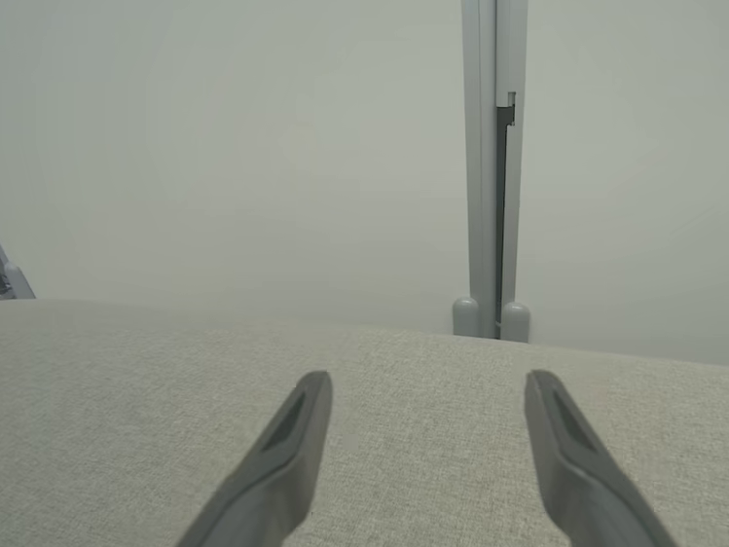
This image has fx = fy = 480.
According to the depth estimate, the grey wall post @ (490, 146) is 601 mm from the camera.
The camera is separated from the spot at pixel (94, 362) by 387 mm.
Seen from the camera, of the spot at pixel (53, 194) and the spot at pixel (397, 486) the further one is the spot at pixel (53, 194).
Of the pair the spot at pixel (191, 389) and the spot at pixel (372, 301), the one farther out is the spot at pixel (372, 301).
